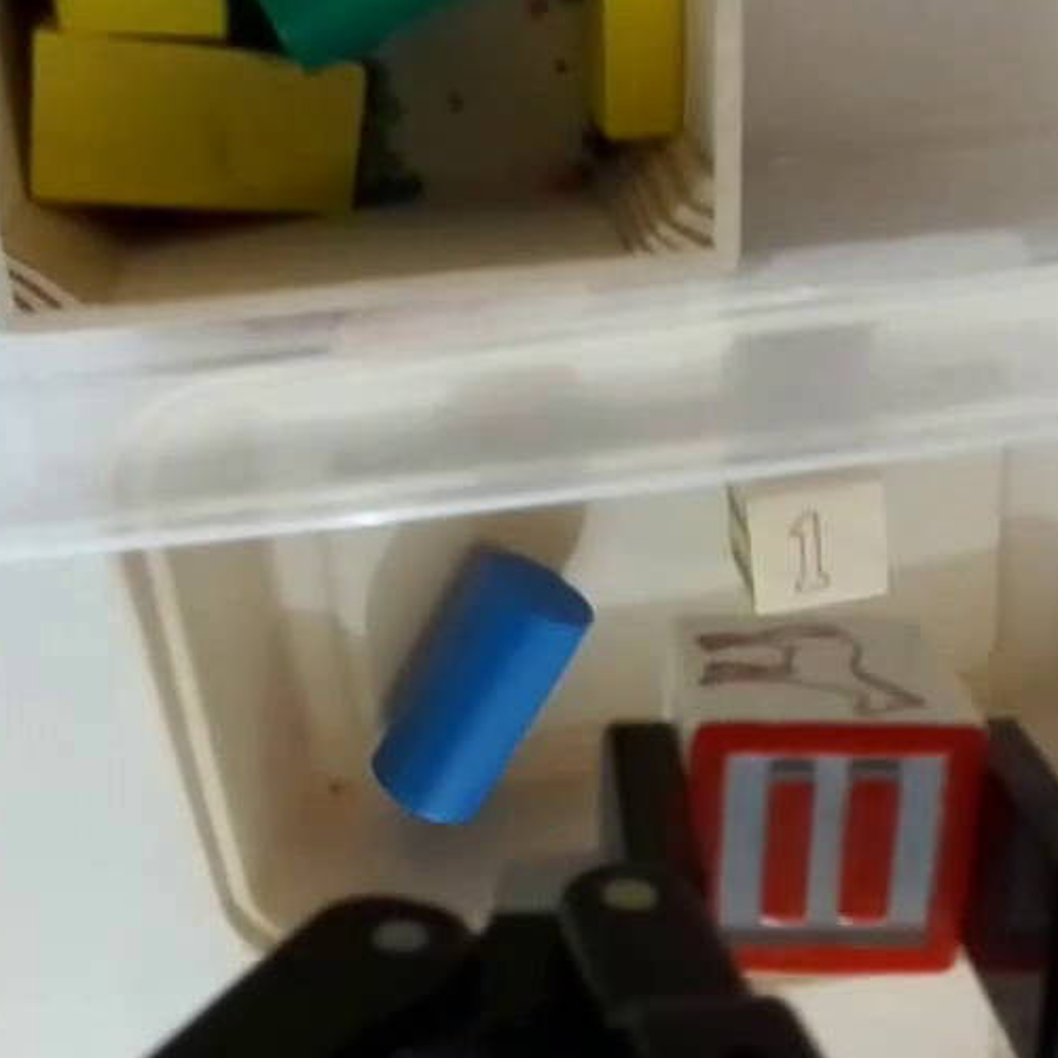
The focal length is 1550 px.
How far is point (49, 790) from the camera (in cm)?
40.0
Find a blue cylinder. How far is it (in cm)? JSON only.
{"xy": [485, 684], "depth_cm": 37.0}
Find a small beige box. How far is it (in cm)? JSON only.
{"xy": [430, 274], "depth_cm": 27.9}
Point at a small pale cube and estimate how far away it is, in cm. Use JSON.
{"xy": [819, 546], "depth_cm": 38.4}
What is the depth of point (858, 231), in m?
0.345
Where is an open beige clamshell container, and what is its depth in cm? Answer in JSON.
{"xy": [312, 853], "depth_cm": 39.1}
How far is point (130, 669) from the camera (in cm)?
38.5
